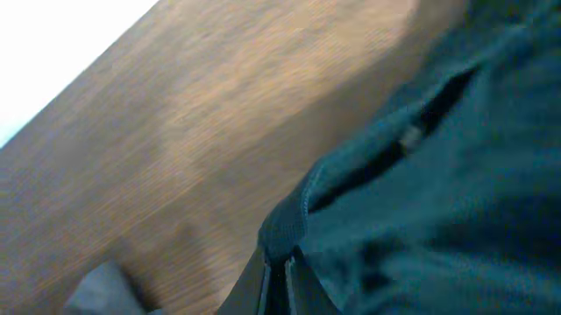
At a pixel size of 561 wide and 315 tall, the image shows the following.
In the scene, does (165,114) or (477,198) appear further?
(165,114)

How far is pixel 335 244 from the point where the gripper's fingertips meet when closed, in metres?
0.078

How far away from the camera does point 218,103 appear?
0.198 m

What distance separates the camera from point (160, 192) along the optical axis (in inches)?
8.28

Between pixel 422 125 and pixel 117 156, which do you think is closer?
pixel 422 125

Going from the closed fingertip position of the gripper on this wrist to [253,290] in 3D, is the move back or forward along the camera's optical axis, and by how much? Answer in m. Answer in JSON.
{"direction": "back", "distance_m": 0.032}

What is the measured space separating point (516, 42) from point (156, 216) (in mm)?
243

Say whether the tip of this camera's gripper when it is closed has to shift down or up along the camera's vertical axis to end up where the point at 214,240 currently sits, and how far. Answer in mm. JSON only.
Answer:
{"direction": "down", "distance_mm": 22}

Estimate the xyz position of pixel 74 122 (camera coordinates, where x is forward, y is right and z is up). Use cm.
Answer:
(24.8, -18.2, 3.1)

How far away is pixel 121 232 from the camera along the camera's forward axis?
0.220m

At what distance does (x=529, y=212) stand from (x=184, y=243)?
0.202 meters

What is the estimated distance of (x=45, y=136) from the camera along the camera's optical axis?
0.260 metres

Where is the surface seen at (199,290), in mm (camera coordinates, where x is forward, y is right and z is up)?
(193, -56, -90)

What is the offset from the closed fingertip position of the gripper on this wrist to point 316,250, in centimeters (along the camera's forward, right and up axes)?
(7.3, 2.2, -2.1)

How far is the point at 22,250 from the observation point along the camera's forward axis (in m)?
0.259

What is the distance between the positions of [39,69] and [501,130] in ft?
1.068

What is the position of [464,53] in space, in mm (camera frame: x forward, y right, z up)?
(147, 95, 55)

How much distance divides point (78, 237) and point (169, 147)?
0.118m

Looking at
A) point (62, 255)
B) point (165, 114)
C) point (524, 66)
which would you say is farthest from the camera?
point (62, 255)

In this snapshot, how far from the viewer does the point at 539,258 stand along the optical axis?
0.436 ft

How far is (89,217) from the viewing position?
0.233 metres

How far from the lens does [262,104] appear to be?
18.7 centimetres

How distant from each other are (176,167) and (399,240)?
0.507 feet

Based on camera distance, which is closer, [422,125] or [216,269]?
[422,125]

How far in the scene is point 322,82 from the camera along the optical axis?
0.573 ft

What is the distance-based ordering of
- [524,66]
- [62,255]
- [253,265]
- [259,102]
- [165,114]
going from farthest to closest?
[62,255]
[165,114]
[259,102]
[524,66]
[253,265]

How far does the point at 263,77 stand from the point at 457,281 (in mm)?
161
